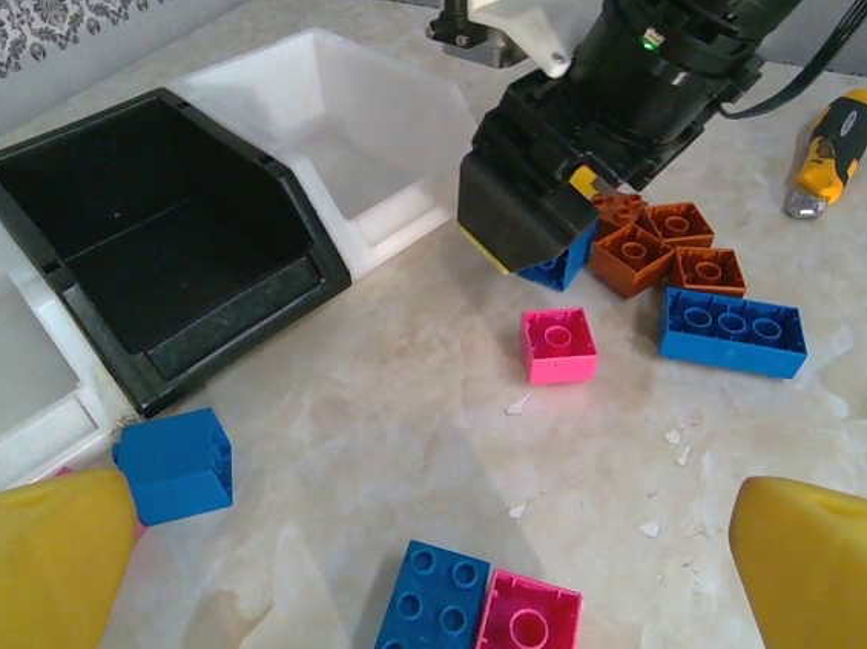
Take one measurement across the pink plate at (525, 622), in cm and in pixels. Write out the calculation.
Actual size ≈ 3.2 cm
Opposite edges: (484, 608), (578, 627)
Size in the image = √((578 - 484)² + (627 - 608)²) = 96 px
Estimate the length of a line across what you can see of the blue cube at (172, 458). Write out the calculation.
Actual size ≈ 4.3 cm
Opposite edges: (163, 418), (187, 516)
Size in the image = √((187 - 163)² + (516 - 418)²) = 101 px
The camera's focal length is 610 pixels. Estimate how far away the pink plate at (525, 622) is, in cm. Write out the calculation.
Depth = focal length × actual size / size in the image = 610 × 3.2 / 96 = 20.3 cm
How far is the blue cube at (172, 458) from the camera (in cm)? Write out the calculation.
Depth = focal length × actual size / size in the image = 610 × 4.3 / 101 = 26.0 cm
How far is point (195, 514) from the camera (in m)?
0.261
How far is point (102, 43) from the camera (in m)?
0.568
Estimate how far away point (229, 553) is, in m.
0.249
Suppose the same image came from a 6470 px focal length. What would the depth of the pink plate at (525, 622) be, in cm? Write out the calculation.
Depth = focal length × actual size / size in the image = 6470 × 3.2 / 96 = 215.7 cm
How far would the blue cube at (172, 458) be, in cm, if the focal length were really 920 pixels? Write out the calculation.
Depth = focal length × actual size / size in the image = 920 × 4.3 / 101 = 39.2 cm
